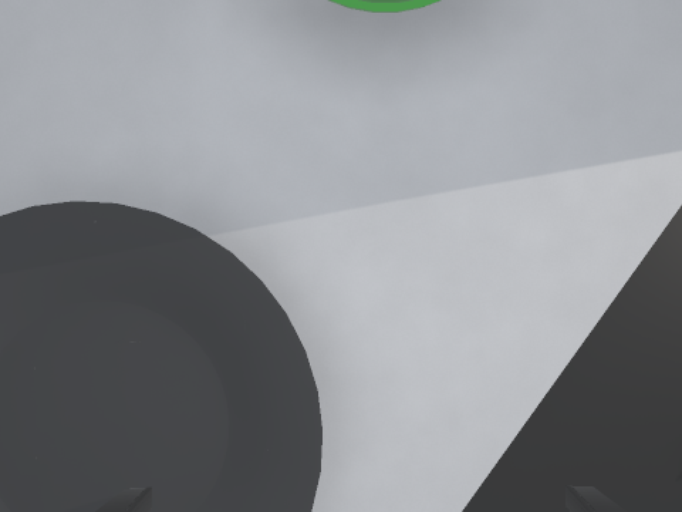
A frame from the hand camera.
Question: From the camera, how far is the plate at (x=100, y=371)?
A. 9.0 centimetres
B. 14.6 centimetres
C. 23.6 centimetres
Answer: C.

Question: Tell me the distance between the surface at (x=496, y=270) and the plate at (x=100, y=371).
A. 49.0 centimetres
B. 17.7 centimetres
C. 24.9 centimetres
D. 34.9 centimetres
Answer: B.

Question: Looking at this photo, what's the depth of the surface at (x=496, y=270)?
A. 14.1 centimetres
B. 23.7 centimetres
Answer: B.

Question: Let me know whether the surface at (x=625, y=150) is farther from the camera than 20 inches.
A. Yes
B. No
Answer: B.

